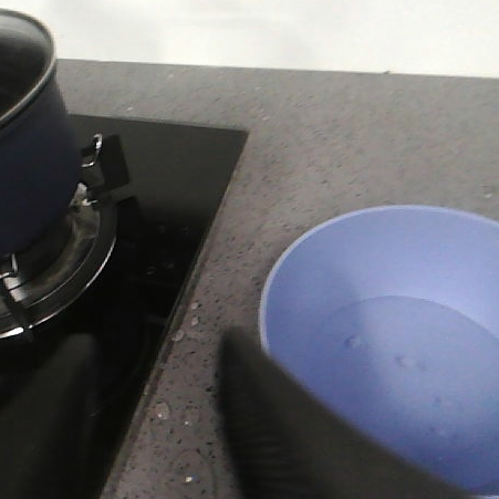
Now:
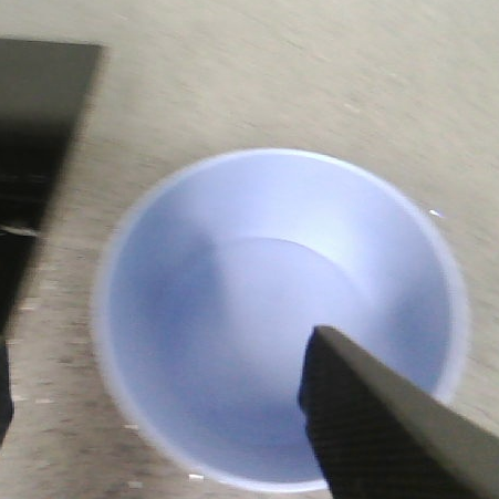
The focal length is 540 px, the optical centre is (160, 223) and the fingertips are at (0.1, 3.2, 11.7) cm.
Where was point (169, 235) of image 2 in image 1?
[310, 286]
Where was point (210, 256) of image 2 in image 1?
[352, 311]
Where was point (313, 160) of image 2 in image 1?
[447, 216]
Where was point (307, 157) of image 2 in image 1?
[440, 212]
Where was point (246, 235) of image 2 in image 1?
[387, 292]
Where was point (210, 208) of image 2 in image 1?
[348, 262]
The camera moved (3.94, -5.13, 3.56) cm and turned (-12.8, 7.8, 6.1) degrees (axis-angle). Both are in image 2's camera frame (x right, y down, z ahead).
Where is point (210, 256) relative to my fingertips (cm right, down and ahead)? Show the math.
In image 1: (352, 311)
Lens distortion: small
Corrected for the turn = (352, 311) rotated by (12.8, -7.8, -6.1) degrees = (273, 172)
Parallax in y = 172 - 256 = -84 px
Pixels from centre = 172 - 223 = -51 px
Depth = (focal length * move down - pixels from centre * move ahead) / parallax = (540 * (-5.13) - (-51) * 3.56) / (-84) = (-2770.2 - (-181.56)) / (-84) = -2588.64 / (-84) = 30.8 cm
Right of the camera = (x - centre x) * depth / focal length = (210 - 160) * 30.8 / 540 = 2.9 cm
Down from the camera = (y - centre y) * depth / focal length = (256 - 223) * 30.8 / 540 = 1.9 cm
Offset = (right, down, depth) - fingertips = (2.9, 1.9, 30.8) - (0.1, 3.2, 11.7) = (2.8, -1.3, 19.1) cm
Is that point where the fingertips would close? no
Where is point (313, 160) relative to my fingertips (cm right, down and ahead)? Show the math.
In image 1: (447, 216)
Lens distortion: small
Corrected for the turn = (447, 216) rotated by (12.8, -7.8, -6.1) degrees = (358, 71)
Parallax in y = 71 - 160 = -89 px
Pixels from centre = 71 - 223 = -152 px
Depth = (focal length * move down - pixels from centre * move ahead) / parallax = (540 * (-5.13) - (-152) * 3.56) / (-89) = (-2770.2 - (-541.12)) / (-89) = -2229.08 / (-89) = 25.0 cm
Right of the camera = (x - centre x) * depth / focal length = (313 - 160) * 25.0 / 540 = 7.1 cm
Down from the camera = (y - centre y) * depth / focal length = (160 - 223) * 25.0 / 540 = -2.9 cm
Offset = (right, down, depth) - fingertips = (7.1, -2.9, 25.0) - (0.1, 3.2, 11.7) = (7.0, -6.1, 13.3) cm
Is that point where the fingertips would close? no
